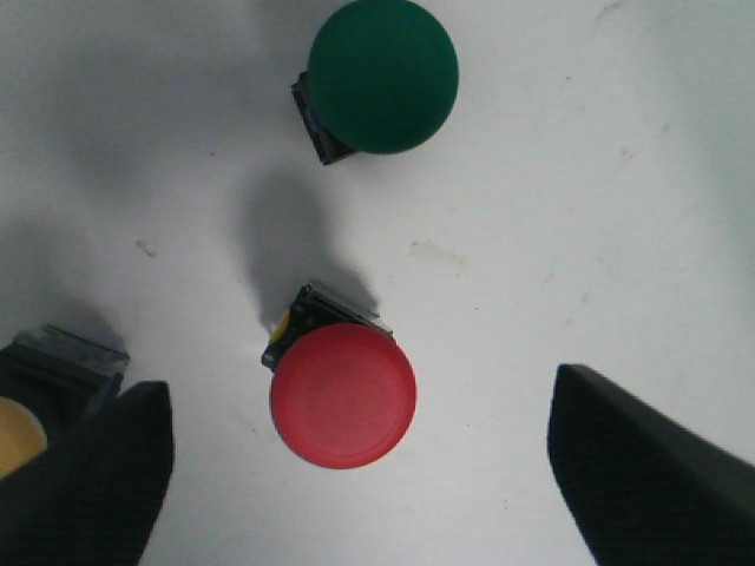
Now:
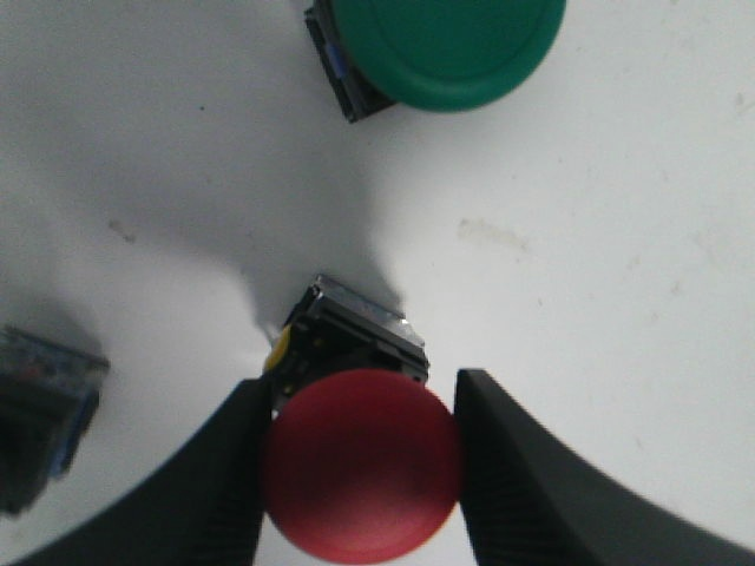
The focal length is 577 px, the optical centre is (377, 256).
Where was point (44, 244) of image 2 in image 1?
[82, 259]
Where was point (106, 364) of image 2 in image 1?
[128, 356]
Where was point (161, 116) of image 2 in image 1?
[180, 159]
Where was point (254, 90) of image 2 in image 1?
[252, 141]
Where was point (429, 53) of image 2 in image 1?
[377, 114]
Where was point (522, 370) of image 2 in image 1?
[464, 365]
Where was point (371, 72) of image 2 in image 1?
[338, 126]
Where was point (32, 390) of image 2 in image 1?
[76, 366]
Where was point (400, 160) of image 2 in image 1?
[365, 195]
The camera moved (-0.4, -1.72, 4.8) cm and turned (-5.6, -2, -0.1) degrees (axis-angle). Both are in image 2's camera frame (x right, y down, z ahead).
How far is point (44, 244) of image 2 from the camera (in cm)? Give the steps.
In image 1: (82, 259)
Lens distortion: small
Corrected for the turn = (82, 259) rotated by (5.6, 2, 0.1) degrees = (106, 202)
Parallax in x = 106 - 44 = 62 px
Pixels from centre = 106 - 377 = -271 px
Depth = (focal length * move right - pixels from centre * move ahead) / parallax = (577 * (-0.4) - (-271) * 4.8) / 62 = (-230.8 - (-1300.8)) / 62 = 1070 / 62 = 17.3 cm
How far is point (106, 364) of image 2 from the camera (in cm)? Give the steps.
In image 1: (128, 356)
Lens distortion: small
Corrected for the turn = (128, 356) rotated by (5.6, 2, 0.1) degrees = (154, 297)
Parallax in y = 297 - 364 = -67 px
Pixels from centre = 297 - 256 = 41 px
Depth = (focal length * move down - pixels from centre * move ahead) / parallax = (577 * (-1.72) - 41 * 4.8) / (-67) = (-992.44 - 196.8) / (-67) = -1189.24 / (-67) = 17.7 cm
